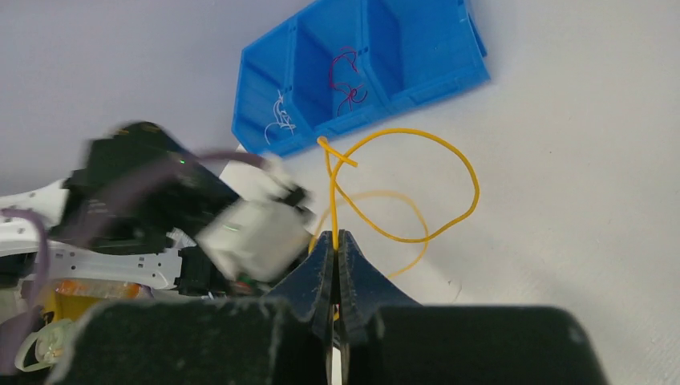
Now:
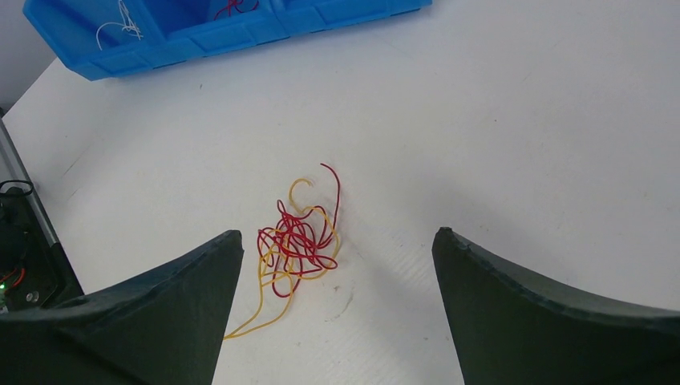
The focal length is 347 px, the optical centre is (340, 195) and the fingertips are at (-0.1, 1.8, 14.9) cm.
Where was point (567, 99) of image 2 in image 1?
[602, 128]
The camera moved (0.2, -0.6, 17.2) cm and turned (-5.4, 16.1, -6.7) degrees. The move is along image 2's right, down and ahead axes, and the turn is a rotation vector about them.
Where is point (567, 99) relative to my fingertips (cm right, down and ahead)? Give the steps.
Same point in image 1: (602, 128)
Lens distortion: small
With the camera's turn undone = (602, 128) rotated by (5.4, -16.1, 6.7) degrees = (483, 128)
Shift in x = 483 - 567 = -84 px
Pixels from centre = 483 - 340 = 143 px
Depth = (focal length * move right - pixels from centre * move ahead) / shift = (347 * 0.2 - 143 * 17.2) / (-84) = (69.4 - 2459.6) / (-84) = -2390.2 / (-84) = 28.5 cm
Right of the camera: about 18.8 cm
Down from the camera: about -8.0 cm
From the fingertips = (right, down, depth) - fingertips = (18.8, -8.0, 28.5) - (-0.1, 1.8, 14.9) = (18.9, -9.8, 13.6) cm
Between the fingers? no
